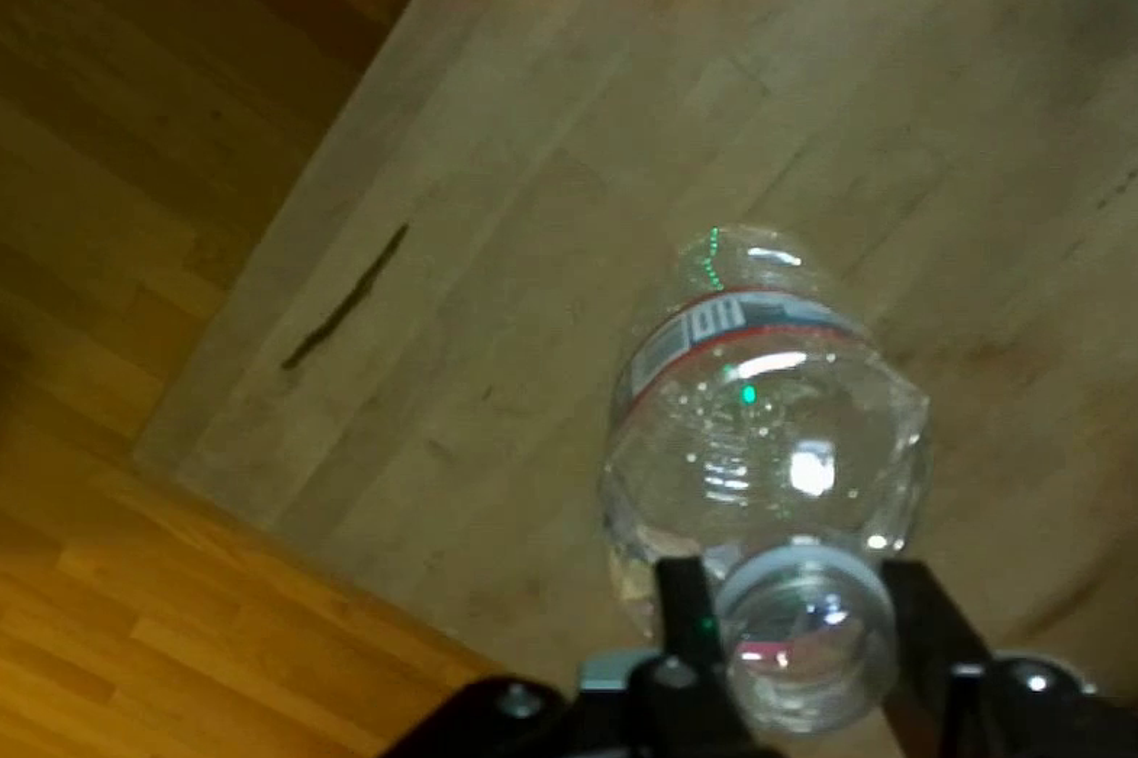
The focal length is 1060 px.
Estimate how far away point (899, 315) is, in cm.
42.0
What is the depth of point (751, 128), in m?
0.380
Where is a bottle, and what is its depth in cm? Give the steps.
Pixel: (763, 479)
Edge pixels: (606, 452), (918, 503)
Apparent size = √((918 - 606)² + (503 - 452)²) = 316 px
True size ≈ 5.6 cm
Depth = focal length · true size / apparent size = 1060 · 5.6 / 316 = 18.8 cm
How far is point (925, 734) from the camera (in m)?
0.144
